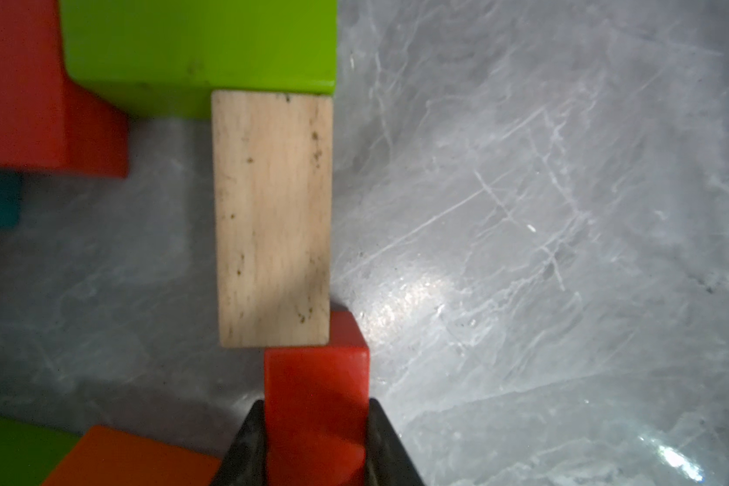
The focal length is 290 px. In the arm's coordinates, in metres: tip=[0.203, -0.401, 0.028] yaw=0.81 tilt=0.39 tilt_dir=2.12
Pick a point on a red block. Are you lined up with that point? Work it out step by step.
Red block: at (317, 374)
Spot straight below the gripper: (325, 413)
Gap right in the image ≈ -0.004 m
Gap up in the image ≈ 0.020 m
Image right, in the arm's axes = (cos(yaw), sin(yaw)) = (cos(0.81), sin(0.81)) = (0.689, 0.724)
Image up, in the arm's axes = (-sin(yaw), cos(yaw)) = (-0.724, 0.689)
Move = gap right · image right + gap up · image up = -0.004 · (0.689, 0.724) + 0.020 · (-0.724, 0.689) = (-0.017, 0.011) m
Goal = tip + move = (0.203, -0.401) + (-0.017, 0.011) = (0.186, -0.390) m
Length of the move = √((-0.017)² + 0.011²) = 0.02025 m
Lined up (within 0.02 m)? 0.02025 ≥ 0.02, so no
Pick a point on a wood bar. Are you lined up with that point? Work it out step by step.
Wood bar: at (274, 220)
Spot straight below the gripper: (325, 413)
Gap right in the image ≈ -0.015 m
Gap up in the image ≈ 0.059 m
Image right, in the arm's axes = (cos(yaw), sin(yaw)) = (cos(0.81), sin(0.81)) = (0.689, 0.724)
Image up, in the arm's axes = (-sin(yaw), cos(yaw)) = (-0.724, 0.689)
Move = gap right · image right + gap up · image up = -0.015 · (0.689, 0.724) + 0.059 · (-0.724, 0.689) = (-0.053, 0.030) m
Goal = tip + move = (0.203, -0.401) + (-0.053, 0.030) = (0.150, -0.371) m
Length of the move = √((-0.053)² + 0.030²) = 0.061 m
Lined up (within 0.02 m)? 0.061 ≥ 0.02, so no
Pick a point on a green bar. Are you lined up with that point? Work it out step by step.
Green bar: at (199, 39)
Spot straight below the gripper: (325, 413)
Gap right in the image ≈ -0.030 m
Gap up in the image ≈ 0.097 m
Image right, in the arm's axes = (cos(yaw), sin(yaw)) = (cos(0.81), sin(0.81)) = (0.689, 0.724)
Image up, in the arm's axes = (-sin(yaw), cos(yaw)) = (-0.724, 0.689)
Move = gap right · image right + gap up · image up = -0.030 · (0.689, 0.724) + 0.097 · (-0.724, 0.689) = (-0.091, 0.045) m
Goal = tip + move = (0.203, -0.401) + (-0.091, 0.045) = (0.112, -0.356) m
Length of the move = √((-0.091)² + 0.045²) = 0.102 m
Lined up (within 0.02 m)? 0.102 ≥ 0.02, so no
